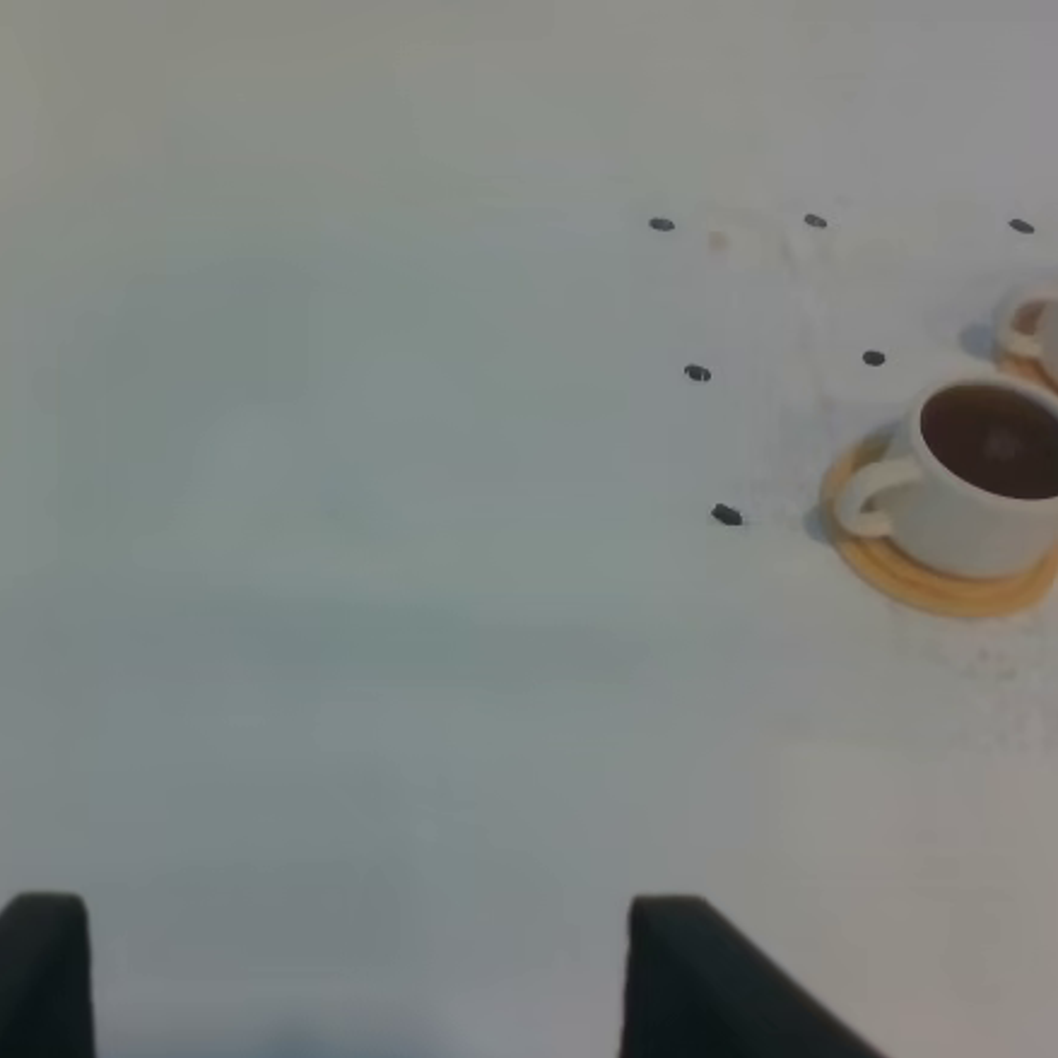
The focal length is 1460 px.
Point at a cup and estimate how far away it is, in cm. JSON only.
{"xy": [977, 488], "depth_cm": 37.9}
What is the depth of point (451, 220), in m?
0.504
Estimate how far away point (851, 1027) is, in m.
0.332
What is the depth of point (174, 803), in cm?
35.7
